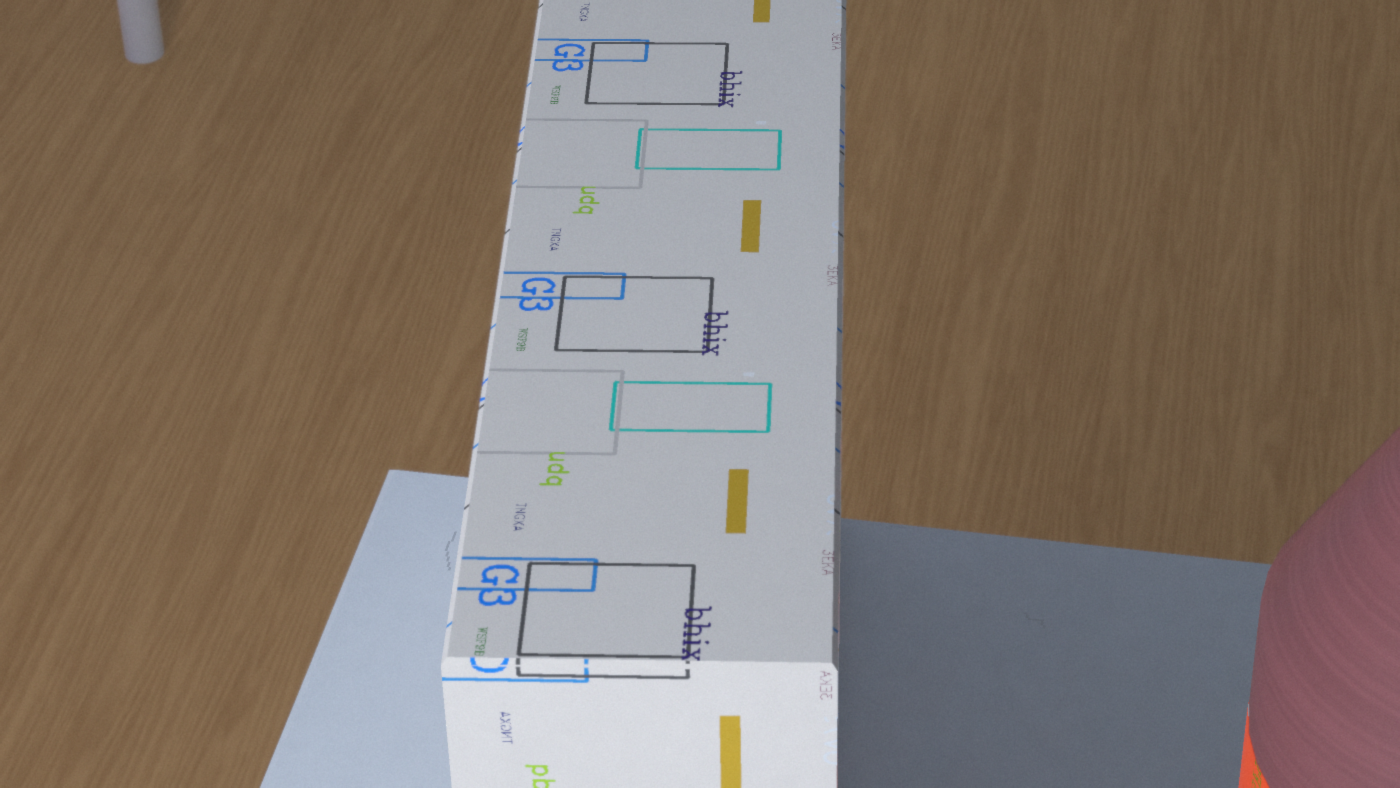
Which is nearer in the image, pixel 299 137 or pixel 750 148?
pixel 750 148

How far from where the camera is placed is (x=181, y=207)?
88.76 inches

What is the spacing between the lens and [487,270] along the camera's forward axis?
219.2 centimetres

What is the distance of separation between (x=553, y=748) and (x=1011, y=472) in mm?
1577

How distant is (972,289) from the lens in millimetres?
2166

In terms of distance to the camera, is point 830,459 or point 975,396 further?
point 975,396

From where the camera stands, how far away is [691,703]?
450 mm

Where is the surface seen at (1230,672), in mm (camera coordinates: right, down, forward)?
(106, 56, 668)

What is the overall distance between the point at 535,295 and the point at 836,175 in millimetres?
56

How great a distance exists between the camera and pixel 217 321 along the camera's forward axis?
2.154 m

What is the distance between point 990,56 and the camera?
238.4 cm

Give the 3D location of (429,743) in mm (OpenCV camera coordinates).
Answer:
(-53, 69, 656)

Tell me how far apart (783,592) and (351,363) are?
1676 mm

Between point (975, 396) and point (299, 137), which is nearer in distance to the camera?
point (975, 396)

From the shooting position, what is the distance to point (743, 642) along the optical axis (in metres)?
0.449

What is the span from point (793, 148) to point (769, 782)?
124 mm

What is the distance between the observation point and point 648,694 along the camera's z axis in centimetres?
45.0

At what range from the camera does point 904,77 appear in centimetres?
236.4

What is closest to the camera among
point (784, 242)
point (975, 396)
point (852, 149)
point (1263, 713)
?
point (1263, 713)

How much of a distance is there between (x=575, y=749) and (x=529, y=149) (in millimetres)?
123

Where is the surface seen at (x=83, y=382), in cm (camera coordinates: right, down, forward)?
(-38.8, -0.7, 210.6)

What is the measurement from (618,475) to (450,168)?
182.2 centimetres

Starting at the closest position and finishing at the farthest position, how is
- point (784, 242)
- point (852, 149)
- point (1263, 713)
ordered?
point (1263, 713) < point (784, 242) < point (852, 149)
